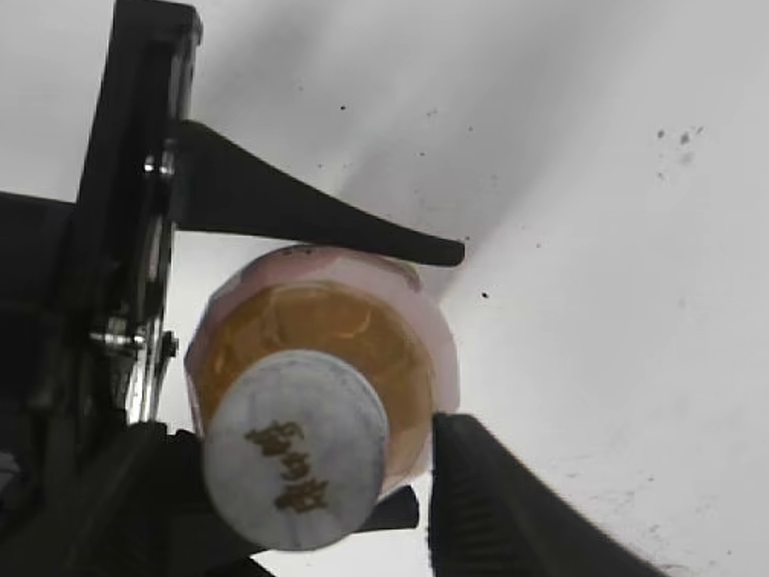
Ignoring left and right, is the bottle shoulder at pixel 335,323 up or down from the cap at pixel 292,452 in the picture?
up
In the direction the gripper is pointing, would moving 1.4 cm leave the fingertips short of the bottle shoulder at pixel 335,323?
yes
